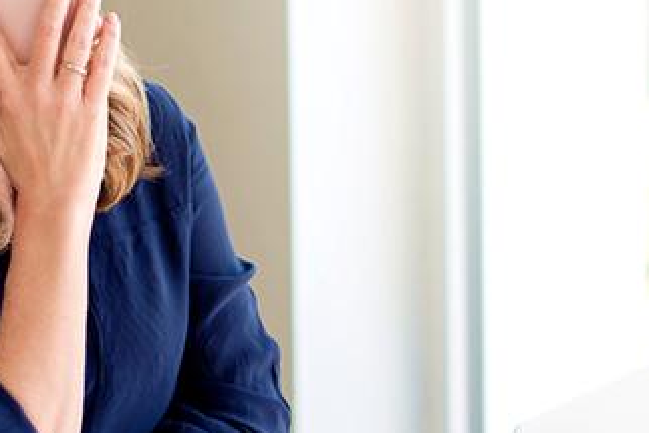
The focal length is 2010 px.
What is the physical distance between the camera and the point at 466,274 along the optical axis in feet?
9.78

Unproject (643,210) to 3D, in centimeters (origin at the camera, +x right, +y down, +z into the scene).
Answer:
(43, -1, 268)

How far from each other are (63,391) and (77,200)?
0.14 metres

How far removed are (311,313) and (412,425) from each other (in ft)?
0.86

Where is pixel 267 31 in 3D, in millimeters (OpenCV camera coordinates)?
(-83, -270, 2915)

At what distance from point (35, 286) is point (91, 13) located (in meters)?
0.21

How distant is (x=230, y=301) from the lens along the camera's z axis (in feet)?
5.35

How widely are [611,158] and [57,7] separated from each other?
145cm

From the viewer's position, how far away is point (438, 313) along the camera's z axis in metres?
2.99

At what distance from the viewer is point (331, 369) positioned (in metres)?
2.93

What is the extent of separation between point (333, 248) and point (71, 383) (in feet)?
4.91

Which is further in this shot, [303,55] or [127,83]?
[303,55]

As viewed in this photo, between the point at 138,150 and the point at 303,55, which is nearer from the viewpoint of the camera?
the point at 138,150

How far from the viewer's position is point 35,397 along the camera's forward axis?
1420 millimetres

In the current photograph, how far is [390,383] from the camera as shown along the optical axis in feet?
9.82

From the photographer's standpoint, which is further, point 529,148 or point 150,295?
point 529,148

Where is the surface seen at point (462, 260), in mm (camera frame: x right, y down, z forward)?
(204, 65, 2972)

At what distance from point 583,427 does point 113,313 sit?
575 millimetres

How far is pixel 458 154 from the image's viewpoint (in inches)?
116

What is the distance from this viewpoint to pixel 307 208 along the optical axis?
2.89 meters

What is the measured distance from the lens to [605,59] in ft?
9.02
